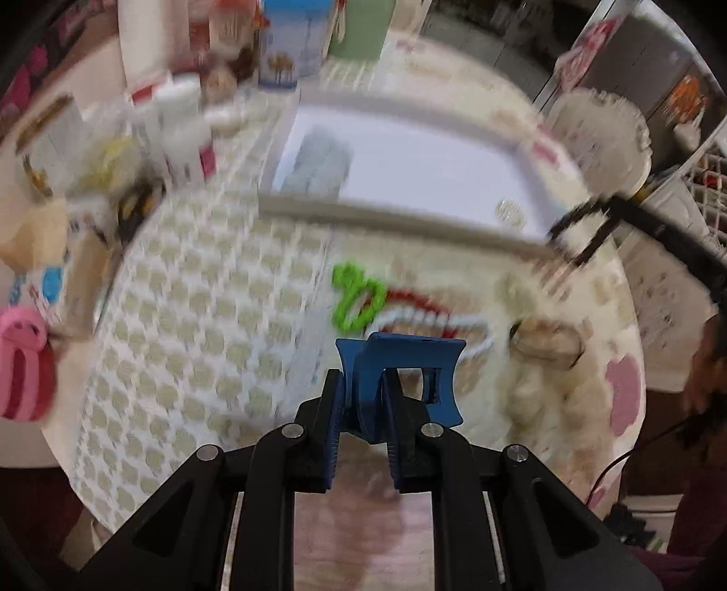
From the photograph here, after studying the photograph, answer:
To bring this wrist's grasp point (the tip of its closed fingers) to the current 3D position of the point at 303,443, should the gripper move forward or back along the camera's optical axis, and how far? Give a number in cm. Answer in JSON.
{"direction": "back", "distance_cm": 6.0}

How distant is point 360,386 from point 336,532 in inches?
5.16

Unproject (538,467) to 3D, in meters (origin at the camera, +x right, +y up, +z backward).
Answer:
(0.046, -0.043, -0.054)

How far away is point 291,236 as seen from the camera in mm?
224

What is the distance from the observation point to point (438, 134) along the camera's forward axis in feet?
1.065

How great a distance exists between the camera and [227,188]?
0.750 feet

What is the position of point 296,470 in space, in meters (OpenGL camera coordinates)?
(-0.018, -0.044, -0.063)

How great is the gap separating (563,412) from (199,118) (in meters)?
0.412

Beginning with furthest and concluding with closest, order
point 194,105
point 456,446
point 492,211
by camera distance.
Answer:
point 492,211 > point 194,105 > point 456,446

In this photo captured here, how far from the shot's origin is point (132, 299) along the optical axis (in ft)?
0.567

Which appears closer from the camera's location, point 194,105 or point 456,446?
point 456,446

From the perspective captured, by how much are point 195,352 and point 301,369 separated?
80 millimetres

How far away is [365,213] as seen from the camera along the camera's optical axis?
8.71 inches

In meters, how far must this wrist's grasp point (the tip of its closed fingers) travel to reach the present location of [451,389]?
0.048

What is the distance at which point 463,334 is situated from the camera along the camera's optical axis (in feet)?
0.729

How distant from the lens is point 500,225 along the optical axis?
0.918ft

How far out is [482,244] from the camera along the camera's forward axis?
260 millimetres

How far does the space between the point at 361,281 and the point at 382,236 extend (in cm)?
5.6

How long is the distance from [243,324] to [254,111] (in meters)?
0.271

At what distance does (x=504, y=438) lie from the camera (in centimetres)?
19.6

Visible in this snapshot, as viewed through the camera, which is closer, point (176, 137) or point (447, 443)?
point (447, 443)

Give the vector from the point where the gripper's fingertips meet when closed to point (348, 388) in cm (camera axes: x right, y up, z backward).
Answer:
(-0.7, -0.2, 1.2)

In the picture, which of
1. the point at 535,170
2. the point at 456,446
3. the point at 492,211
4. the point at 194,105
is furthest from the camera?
the point at 535,170

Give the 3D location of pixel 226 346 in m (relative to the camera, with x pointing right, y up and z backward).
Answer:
(-0.098, -0.030, -0.182)

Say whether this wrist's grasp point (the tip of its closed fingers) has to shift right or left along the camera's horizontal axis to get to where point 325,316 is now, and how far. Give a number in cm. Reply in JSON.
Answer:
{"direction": "left", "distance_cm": 2.8}

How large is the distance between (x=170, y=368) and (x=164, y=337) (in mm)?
25

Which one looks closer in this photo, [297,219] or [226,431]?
[226,431]
